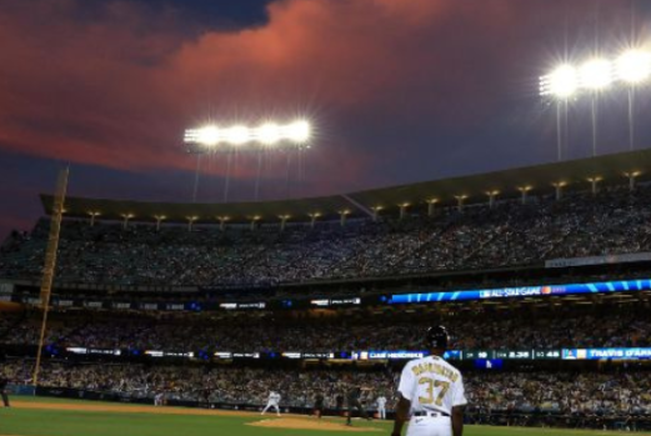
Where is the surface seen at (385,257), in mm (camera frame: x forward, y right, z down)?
(67115, 5506, 3666)

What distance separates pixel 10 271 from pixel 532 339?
56070 millimetres

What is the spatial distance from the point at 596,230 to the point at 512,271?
7118 millimetres

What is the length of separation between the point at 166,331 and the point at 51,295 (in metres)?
12.9

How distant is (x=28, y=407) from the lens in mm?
39596

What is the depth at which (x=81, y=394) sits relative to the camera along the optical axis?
207ft

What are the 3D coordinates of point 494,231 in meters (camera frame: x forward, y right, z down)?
(63.48, 14.71, 1.20)

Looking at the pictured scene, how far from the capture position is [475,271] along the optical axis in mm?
58472

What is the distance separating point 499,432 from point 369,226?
143 ft

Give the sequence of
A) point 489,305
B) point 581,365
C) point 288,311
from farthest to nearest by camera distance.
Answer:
point 288,311
point 489,305
point 581,365

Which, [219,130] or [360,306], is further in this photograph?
[219,130]

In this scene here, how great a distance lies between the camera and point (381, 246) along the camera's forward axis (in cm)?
6975

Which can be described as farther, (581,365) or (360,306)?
(360,306)

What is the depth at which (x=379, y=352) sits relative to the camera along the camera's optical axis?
58.6 meters

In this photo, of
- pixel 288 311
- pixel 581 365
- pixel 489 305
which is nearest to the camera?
pixel 581 365

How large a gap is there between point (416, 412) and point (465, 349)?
49.3m

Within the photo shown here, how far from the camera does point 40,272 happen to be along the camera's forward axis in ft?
263

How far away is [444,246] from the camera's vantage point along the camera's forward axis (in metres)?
64.4

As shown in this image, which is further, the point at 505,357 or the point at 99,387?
the point at 99,387

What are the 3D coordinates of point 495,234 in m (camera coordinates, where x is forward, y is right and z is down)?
(62.89, 14.68, 1.41)

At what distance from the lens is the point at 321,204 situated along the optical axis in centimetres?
7624

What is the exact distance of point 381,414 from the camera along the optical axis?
46.2m

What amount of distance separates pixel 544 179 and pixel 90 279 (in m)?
48.1
